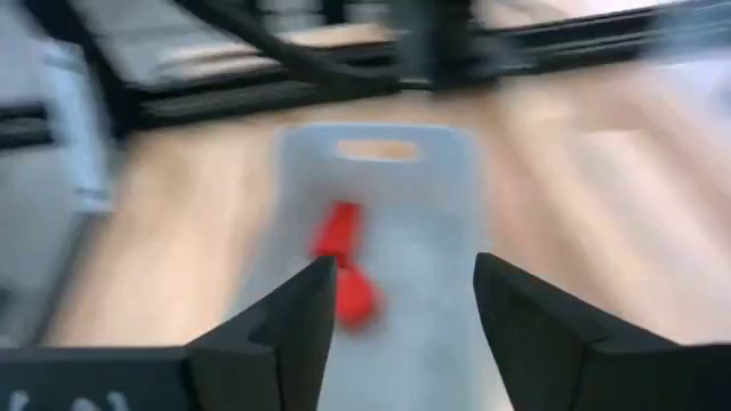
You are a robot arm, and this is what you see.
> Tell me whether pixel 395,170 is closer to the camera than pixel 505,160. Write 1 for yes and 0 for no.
1
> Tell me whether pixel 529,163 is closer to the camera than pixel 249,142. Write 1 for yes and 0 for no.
1
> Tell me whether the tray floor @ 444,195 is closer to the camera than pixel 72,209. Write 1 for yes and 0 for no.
1
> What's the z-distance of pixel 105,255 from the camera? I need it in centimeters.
~29.6cm
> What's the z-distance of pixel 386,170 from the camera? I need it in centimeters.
~27.2cm
